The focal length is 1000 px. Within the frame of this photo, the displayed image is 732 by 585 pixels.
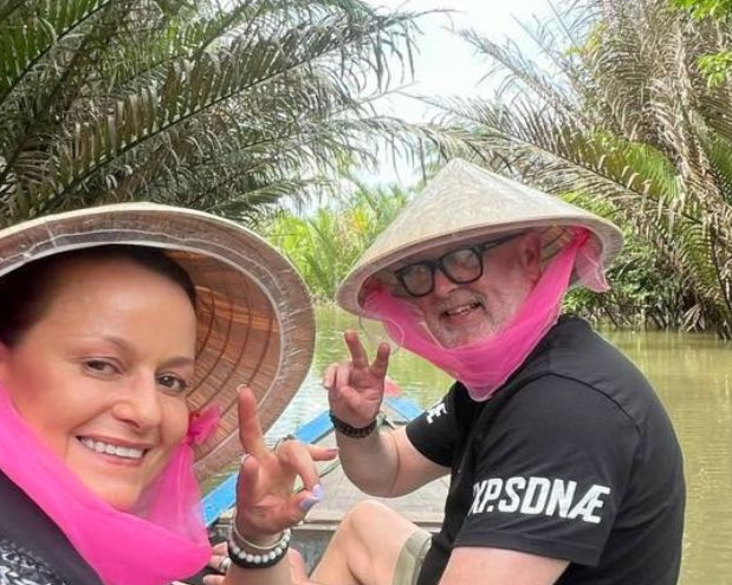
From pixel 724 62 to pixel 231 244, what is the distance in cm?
886

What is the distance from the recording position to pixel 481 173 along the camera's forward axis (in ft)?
5.99

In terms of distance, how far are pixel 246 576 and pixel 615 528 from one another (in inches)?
21.0

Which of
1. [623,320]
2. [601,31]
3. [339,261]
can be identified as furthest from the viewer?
[339,261]

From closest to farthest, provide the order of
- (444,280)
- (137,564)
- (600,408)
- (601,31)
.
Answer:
(137,564) → (600,408) → (444,280) → (601,31)

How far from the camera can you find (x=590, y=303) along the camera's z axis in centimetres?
1904

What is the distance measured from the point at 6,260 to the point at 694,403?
8.92 metres

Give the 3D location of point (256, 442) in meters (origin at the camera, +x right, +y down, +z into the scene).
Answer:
(-0.13, 0.18, 1.21)

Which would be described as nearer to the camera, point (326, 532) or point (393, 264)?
point (393, 264)

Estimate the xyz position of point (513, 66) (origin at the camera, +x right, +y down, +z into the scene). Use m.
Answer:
(2.22, -3.39, 15.26)

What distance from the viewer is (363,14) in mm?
6300

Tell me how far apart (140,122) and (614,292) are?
1453cm

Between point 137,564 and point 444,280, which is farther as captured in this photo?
point 444,280

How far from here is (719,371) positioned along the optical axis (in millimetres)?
11635

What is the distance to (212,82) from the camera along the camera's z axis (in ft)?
18.3

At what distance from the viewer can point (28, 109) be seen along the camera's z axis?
216 inches

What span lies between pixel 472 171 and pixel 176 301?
0.90m

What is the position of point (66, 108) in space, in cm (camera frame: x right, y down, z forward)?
(-182, -112, 606)

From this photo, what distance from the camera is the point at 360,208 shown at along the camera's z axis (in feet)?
92.5

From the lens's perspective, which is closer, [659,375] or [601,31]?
[659,375]

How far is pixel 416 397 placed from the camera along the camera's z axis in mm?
9556

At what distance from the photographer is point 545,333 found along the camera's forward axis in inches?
62.3

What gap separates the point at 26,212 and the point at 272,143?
2360mm
